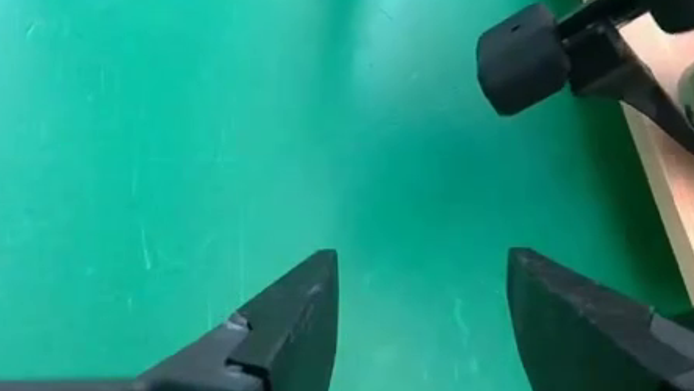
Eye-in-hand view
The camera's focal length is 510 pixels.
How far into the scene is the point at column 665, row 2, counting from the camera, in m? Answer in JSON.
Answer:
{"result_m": 0.154}
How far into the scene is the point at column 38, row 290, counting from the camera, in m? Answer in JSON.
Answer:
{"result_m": 0.224}
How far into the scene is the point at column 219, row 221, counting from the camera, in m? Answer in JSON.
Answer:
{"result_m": 0.249}
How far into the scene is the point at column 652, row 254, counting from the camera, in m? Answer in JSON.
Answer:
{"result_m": 0.276}
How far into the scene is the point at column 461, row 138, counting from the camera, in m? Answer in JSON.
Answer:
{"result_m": 0.293}
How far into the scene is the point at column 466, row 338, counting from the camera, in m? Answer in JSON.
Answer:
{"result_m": 0.239}
